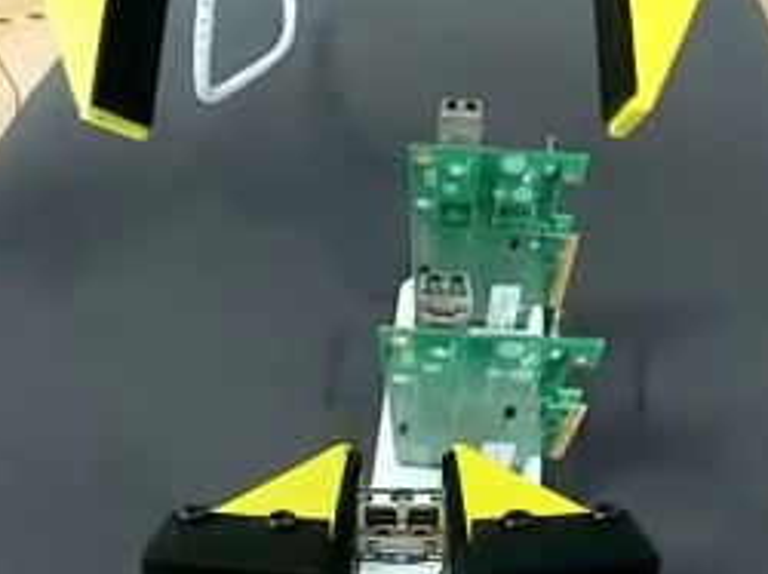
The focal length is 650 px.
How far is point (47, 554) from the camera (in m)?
0.258
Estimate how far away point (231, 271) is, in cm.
37.6
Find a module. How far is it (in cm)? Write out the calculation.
Pixel: (489, 391)
Opposite edges: (388, 395), (584, 406)
Size in pixels = sqrt((584 - 388)^2 + (406 - 395)^2) = 196 px
True size: about 6.6 cm
Distance = focal length * true size / size in pixels = 650 * 6.6 / 196 = 21.9 cm
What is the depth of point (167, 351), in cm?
34.0
